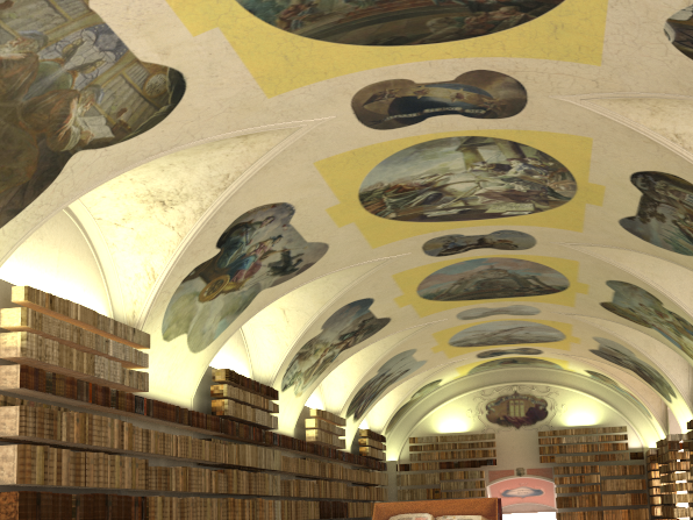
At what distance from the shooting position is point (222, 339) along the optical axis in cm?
2007

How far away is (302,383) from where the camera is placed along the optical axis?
26.5 metres

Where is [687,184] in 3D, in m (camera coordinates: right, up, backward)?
(5.18, 1.15, -15.47)

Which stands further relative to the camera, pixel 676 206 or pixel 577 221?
pixel 577 221

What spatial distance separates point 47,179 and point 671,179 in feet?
29.7

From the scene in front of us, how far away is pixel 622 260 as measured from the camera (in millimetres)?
21656

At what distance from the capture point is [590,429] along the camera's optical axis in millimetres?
38708

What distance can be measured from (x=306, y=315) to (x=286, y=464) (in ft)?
11.8

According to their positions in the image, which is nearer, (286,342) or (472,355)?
(286,342)

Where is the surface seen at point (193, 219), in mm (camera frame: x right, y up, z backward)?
(-2320, 608, -15993)

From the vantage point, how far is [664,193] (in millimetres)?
16363

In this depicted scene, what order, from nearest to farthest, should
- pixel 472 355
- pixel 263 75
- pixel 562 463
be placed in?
1. pixel 263 75
2. pixel 472 355
3. pixel 562 463

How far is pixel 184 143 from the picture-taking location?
45.0 ft

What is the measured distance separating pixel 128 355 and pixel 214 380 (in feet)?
16.0

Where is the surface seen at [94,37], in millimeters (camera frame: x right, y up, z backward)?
(-2560, 2256, -10924)

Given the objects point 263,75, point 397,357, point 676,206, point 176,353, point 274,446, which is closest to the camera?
point 263,75

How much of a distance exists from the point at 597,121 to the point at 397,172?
3.84m

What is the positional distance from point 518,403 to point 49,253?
2829 centimetres

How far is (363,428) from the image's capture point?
38.0 m

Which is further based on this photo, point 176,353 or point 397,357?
point 397,357

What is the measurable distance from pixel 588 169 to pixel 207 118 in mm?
6485

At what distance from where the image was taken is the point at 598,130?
14.9 meters

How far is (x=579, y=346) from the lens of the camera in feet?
110
